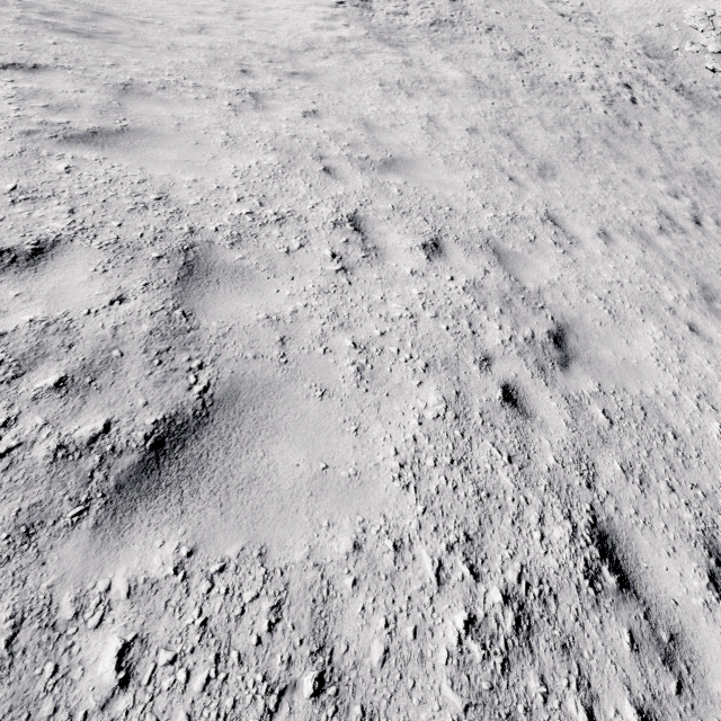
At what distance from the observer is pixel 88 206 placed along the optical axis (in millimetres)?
3279

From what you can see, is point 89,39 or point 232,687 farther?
point 89,39

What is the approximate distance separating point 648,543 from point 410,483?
6.48 feet

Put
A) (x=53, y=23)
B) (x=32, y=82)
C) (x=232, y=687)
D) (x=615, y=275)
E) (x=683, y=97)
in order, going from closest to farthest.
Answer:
(x=232, y=687) < (x=32, y=82) < (x=615, y=275) < (x=53, y=23) < (x=683, y=97)

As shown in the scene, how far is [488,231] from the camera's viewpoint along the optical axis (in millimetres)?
5648

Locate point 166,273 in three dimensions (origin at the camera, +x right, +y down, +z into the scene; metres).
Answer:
(-1.64, -0.74, 3.05)

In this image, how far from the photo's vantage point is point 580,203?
7.43 meters

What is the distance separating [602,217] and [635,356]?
4095 millimetres

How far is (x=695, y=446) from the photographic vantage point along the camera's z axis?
3.77 meters

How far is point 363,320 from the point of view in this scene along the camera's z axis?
3.46 metres

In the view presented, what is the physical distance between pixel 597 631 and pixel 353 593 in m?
1.59

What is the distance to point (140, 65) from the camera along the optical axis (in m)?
6.17

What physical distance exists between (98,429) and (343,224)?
11.3ft

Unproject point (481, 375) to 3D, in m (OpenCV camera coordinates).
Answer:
(1.15, 0.14, 3.43)

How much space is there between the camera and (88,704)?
55.6 inches

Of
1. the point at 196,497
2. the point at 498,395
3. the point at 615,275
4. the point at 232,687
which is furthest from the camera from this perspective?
the point at 615,275

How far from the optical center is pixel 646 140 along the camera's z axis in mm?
12148

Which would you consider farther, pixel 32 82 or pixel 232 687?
pixel 32 82

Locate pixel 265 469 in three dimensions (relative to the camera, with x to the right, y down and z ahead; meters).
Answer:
(-0.59, 0.68, 2.25)

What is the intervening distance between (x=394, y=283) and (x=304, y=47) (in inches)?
386

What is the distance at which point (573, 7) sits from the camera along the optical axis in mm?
25719

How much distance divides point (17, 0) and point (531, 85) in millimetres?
14007

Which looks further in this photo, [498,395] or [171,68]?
[171,68]
